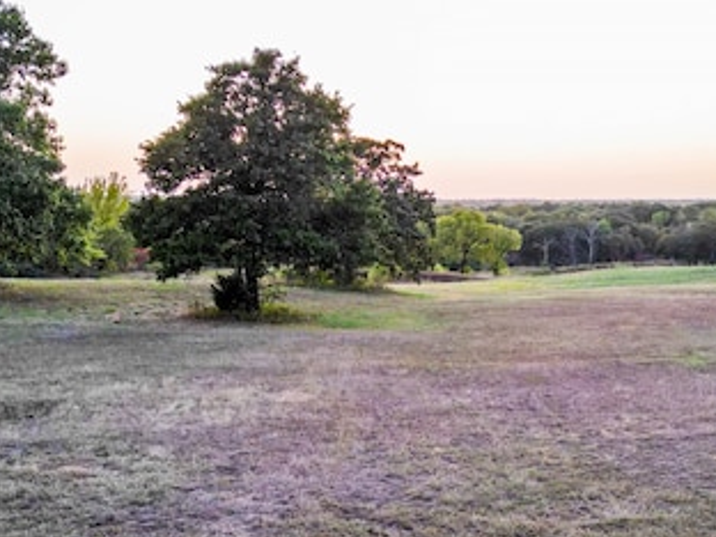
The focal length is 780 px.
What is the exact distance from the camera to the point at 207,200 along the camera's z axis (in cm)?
1726

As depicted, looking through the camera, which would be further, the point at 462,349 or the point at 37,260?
the point at 37,260

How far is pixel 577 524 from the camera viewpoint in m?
4.09

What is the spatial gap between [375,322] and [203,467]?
1280cm

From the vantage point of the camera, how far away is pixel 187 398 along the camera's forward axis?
8088 mm

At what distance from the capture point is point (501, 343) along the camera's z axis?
42.6 feet

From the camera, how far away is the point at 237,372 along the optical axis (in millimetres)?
9800

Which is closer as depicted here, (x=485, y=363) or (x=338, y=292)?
(x=485, y=363)

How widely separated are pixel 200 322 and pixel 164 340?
389 centimetres

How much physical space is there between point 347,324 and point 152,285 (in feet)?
32.7

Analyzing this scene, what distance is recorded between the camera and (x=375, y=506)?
455 centimetres

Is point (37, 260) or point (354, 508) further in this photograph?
point (37, 260)

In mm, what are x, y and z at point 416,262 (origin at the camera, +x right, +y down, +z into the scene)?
(2391, -167, 31390)

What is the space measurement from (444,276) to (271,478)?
4641 centimetres

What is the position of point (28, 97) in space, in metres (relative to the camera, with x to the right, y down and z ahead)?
(-7.98, -4.10, 20.95)

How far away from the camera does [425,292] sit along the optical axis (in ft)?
105

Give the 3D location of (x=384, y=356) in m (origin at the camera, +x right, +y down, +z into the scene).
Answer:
(0.40, 1.30, 11.38)

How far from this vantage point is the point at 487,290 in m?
34.2

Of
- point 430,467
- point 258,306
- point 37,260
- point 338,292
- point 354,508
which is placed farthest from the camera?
point 338,292

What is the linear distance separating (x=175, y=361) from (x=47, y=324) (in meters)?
5.50

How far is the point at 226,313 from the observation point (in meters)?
18.5

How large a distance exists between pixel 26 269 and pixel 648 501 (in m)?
34.3

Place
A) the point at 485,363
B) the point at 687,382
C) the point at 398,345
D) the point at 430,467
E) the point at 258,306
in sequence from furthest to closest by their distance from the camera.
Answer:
the point at 258,306, the point at 398,345, the point at 485,363, the point at 687,382, the point at 430,467
